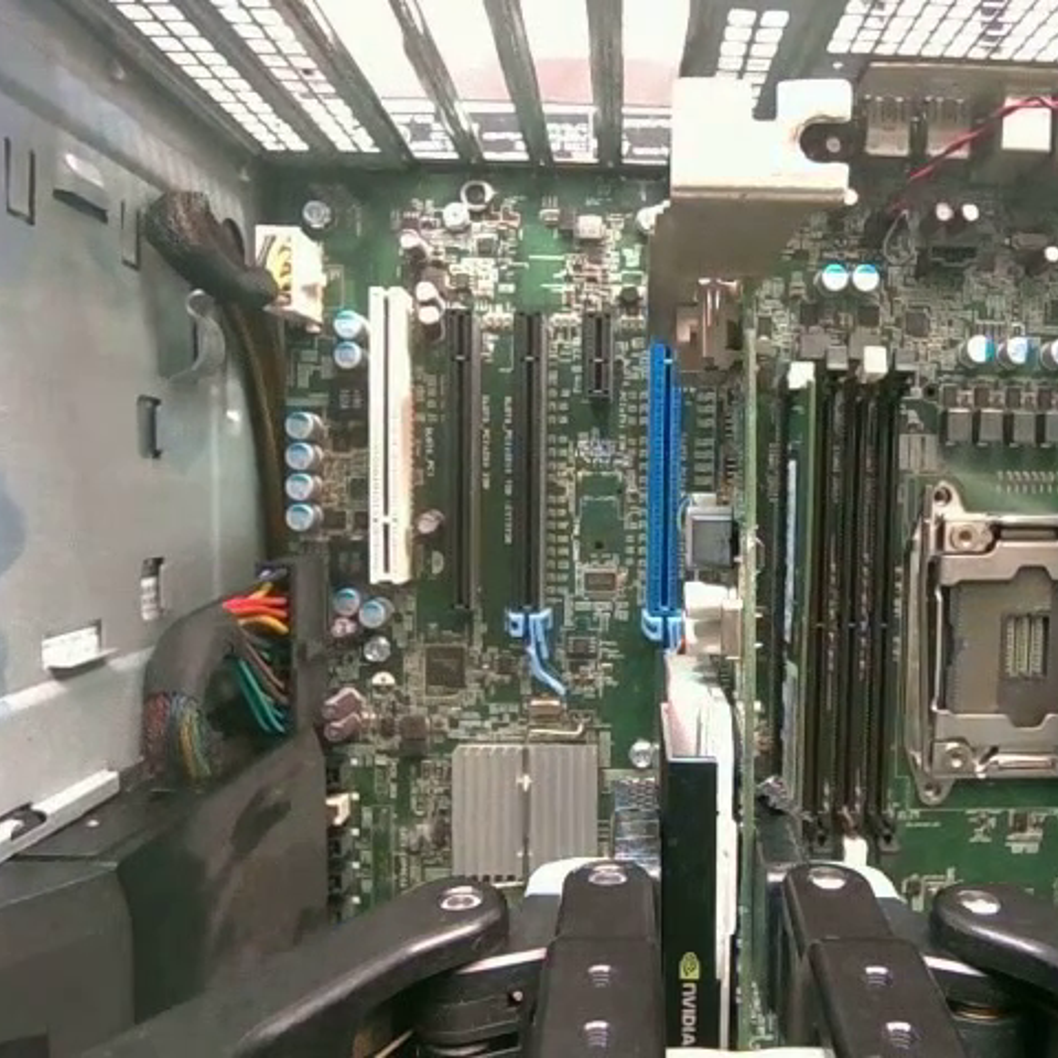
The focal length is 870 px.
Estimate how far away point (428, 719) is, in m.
0.268
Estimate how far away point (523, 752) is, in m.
0.267
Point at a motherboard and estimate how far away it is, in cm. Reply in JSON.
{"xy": [979, 380], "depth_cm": 27.0}
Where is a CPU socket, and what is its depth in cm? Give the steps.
Pixel: (1023, 600)
Edges: (1021, 776), (1026, 514)
Size in pixels = √((1026 - 1021)² + (776 - 514)²) = 262 px
True size ≈ 8.3 cm
Depth = focal length × true size / size in pixels = 870 × 8.3 / 262 = 27.6 cm
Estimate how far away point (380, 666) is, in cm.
26.8
